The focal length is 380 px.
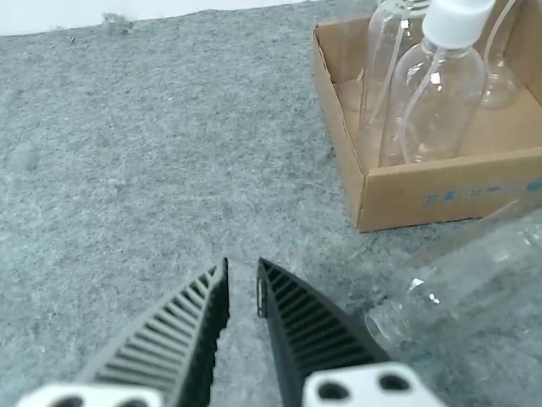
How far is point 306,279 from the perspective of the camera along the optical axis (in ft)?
0.740

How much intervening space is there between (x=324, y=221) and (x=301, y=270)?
0.037 meters

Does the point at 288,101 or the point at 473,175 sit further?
the point at 288,101

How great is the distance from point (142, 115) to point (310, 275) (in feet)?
0.667

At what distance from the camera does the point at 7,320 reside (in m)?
0.236

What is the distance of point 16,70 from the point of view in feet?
1.284

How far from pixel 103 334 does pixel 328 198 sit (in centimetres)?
16.0

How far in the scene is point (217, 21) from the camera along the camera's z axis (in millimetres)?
404

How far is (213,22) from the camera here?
1.322ft

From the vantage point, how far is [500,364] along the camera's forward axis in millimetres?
167

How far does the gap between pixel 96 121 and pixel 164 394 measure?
306mm

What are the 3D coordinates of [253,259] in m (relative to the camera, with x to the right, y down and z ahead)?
(-0.011, 0.035, 0.237)

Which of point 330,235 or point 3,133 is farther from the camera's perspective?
point 3,133

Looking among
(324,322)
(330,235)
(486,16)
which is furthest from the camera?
(330,235)

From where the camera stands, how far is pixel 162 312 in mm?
101

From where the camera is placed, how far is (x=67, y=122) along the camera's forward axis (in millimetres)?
334

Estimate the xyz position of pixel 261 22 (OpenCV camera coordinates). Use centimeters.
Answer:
(-1.0, -18.4, 39.4)

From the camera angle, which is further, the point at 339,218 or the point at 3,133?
the point at 3,133

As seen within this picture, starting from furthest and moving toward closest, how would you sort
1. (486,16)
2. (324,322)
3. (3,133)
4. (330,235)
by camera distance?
(3,133)
(330,235)
(486,16)
(324,322)

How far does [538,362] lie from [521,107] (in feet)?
0.668

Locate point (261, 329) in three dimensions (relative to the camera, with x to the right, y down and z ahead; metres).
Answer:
(-0.005, 0.070, 0.211)

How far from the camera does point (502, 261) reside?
18.7 cm

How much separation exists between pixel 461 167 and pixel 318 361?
5.84 inches
